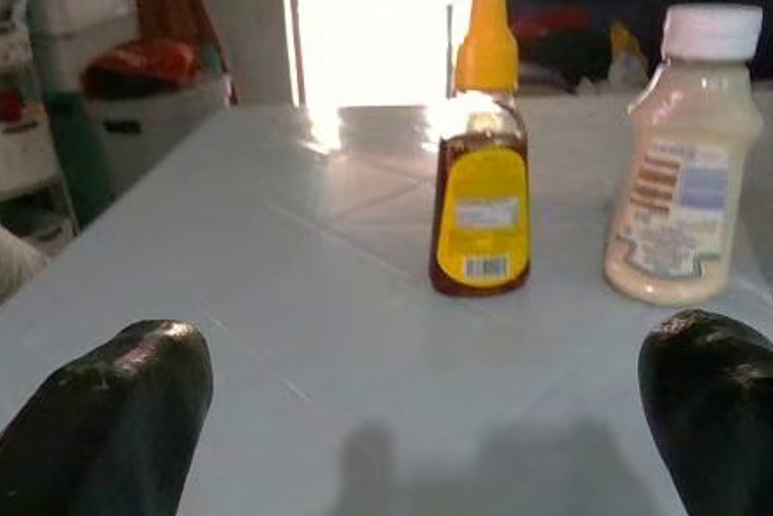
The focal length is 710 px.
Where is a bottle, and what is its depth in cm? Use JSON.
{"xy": [695, 119], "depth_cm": 32.8}
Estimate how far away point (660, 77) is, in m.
0.337
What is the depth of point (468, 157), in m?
0.359
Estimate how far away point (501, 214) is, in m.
0.370
